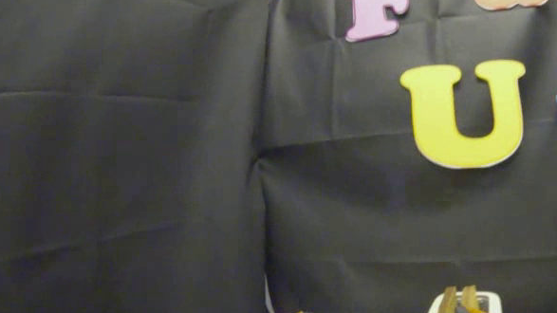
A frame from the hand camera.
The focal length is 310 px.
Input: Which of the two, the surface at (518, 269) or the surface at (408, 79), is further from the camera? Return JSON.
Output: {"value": "surface at (408, 79)"}
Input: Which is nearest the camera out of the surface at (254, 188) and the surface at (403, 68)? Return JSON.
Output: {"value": "surface at (403, 68)"}
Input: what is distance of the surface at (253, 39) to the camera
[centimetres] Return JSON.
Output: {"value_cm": 96.7}
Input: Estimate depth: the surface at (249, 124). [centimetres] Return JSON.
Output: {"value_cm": 92.9}
